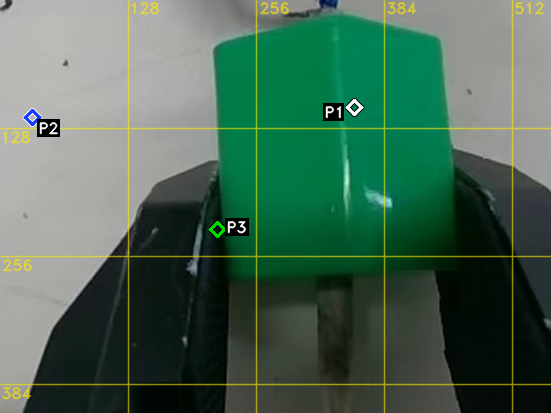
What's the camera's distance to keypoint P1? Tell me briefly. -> Somewhere near 8 cm.
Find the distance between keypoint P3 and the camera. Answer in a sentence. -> Keypoint P3 sits about 8 cm away.
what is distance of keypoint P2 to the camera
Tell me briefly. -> Close to 10 cm.
